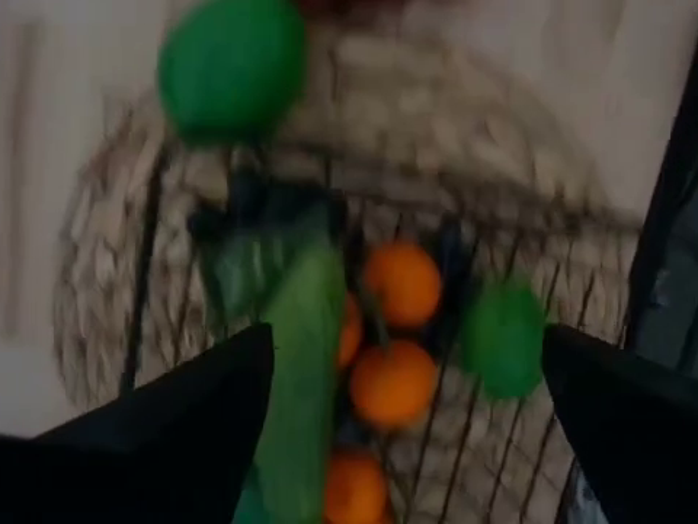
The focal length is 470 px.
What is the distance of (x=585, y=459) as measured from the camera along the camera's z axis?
0.288ft

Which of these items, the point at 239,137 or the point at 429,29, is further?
the point at 429,29

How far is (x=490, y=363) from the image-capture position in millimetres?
249

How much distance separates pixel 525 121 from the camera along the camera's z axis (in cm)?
29.1

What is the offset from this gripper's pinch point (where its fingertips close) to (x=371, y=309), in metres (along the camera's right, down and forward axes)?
(-0.004, 0.003, 0.124)

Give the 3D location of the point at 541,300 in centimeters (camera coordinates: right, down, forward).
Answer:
(12.9, 2.6, 30.8)

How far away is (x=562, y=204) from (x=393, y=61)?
0.141 m

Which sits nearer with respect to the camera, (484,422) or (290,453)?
(290,453)

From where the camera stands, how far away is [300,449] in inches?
8.30

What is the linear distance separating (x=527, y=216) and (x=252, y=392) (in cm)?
25.4

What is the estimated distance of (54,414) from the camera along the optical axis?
324 mm

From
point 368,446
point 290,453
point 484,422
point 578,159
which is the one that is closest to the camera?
point 290,453

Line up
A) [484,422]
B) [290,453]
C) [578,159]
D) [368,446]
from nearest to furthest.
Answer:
[290,453]
[368,446]
[578,159]
[484,422]

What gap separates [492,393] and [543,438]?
11.1 centimetres

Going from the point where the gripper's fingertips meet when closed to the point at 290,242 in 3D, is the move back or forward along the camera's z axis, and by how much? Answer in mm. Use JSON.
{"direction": "forward", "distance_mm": 78}

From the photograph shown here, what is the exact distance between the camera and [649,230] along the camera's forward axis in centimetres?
31.8

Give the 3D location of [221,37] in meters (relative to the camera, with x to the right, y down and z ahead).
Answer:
(-0.059, -0.106, 0.224)

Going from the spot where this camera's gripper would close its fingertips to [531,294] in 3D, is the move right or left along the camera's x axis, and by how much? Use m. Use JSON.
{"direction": "right", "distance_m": 0.087}

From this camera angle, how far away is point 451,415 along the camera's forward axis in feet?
1.049

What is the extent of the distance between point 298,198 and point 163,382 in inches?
5.38

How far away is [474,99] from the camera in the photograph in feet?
0.945

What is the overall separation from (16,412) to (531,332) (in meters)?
0.336

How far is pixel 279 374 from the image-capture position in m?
0.188

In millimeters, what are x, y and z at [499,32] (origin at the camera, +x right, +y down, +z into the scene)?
(96, -146, 295)

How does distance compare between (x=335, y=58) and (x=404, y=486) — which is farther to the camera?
(x=404, y=486)

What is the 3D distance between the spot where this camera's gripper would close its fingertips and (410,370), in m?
0.125
